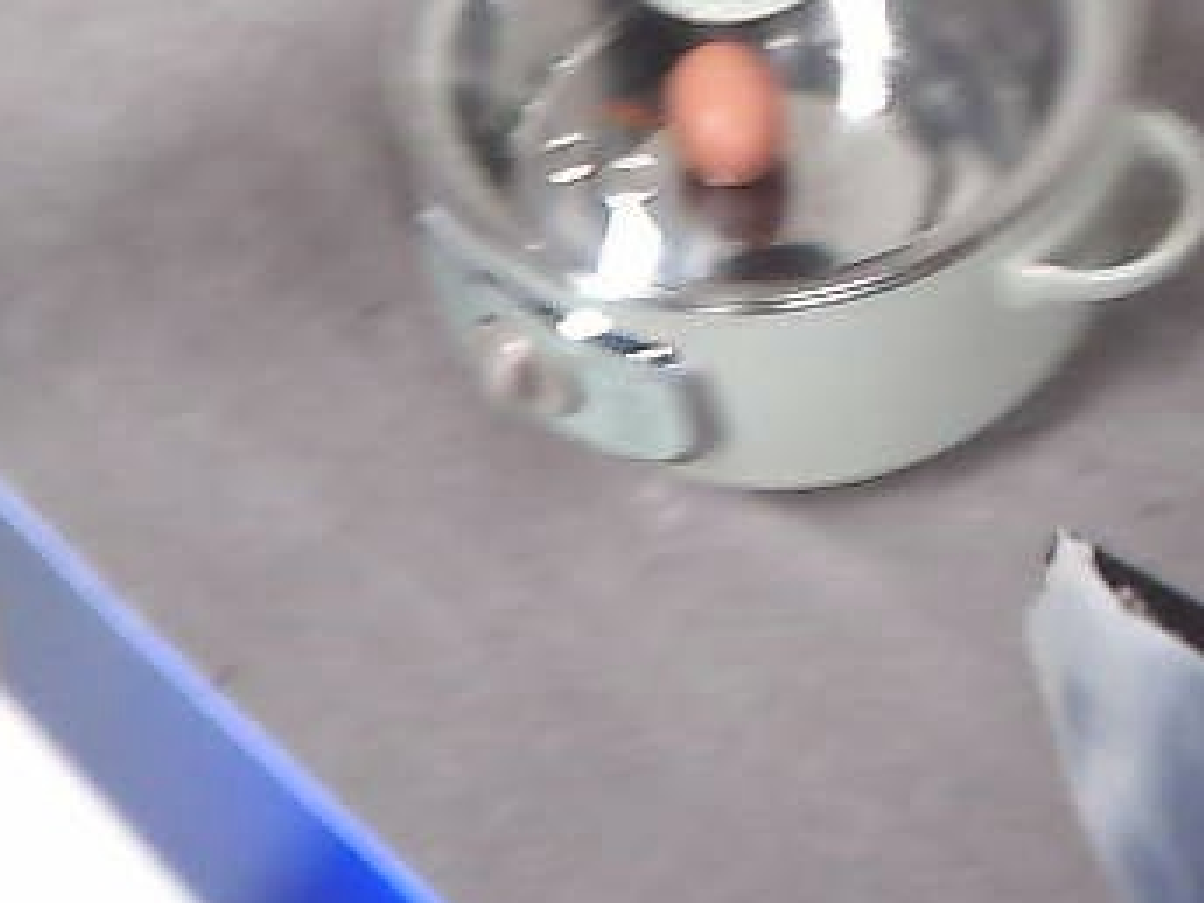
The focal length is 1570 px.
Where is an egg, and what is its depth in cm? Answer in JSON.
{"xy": [719, 96], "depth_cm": 51.4}
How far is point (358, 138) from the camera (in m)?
0.685
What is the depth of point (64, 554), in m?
0.598
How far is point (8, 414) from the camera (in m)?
0.639
